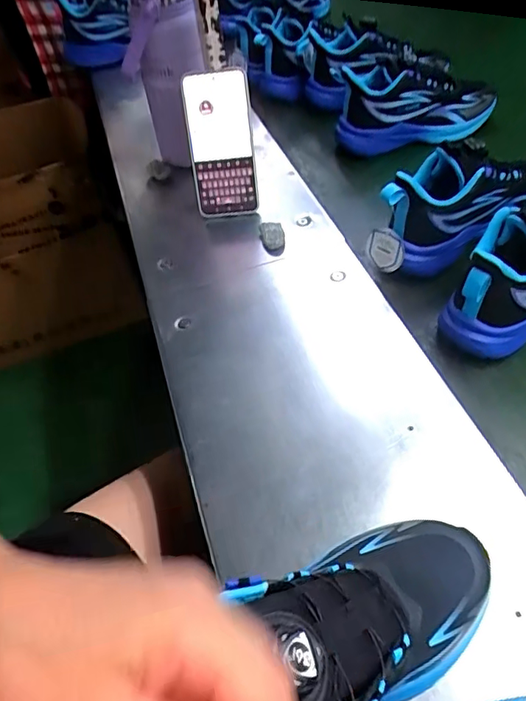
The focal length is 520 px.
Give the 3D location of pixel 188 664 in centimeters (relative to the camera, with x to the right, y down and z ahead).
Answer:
(-2.3, 9.5, 15.7)

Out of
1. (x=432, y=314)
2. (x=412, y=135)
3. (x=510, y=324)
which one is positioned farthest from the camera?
(x=412, y=135)

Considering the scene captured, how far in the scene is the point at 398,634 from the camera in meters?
0.275

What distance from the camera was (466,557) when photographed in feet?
1.022

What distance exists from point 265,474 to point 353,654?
0.169 meters

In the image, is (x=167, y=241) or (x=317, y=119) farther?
(x=317, y=119)

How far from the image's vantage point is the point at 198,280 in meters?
0.585

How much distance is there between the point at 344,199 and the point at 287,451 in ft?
1.286

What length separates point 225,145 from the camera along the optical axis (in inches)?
26.40

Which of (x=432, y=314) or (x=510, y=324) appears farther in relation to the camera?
(x=432, y=314)

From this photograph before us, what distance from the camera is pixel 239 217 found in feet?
2.160

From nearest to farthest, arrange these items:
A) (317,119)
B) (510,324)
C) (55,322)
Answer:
(510,324), (317,119), (55,322)

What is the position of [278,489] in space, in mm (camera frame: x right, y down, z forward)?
(12, 109, 408)

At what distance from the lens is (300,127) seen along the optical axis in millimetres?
860

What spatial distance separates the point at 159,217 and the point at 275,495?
1.292 ft

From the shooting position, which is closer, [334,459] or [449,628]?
[449,628]

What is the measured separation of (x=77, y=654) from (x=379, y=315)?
0.510 m

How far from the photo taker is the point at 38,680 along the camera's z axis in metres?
0.148

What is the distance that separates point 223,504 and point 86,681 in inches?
10.06

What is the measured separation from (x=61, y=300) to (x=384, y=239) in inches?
43.64

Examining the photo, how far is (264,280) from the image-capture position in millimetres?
559

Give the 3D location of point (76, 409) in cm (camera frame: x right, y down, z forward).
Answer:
(-57.4, 18.1, 160.0)

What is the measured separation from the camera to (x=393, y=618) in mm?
279
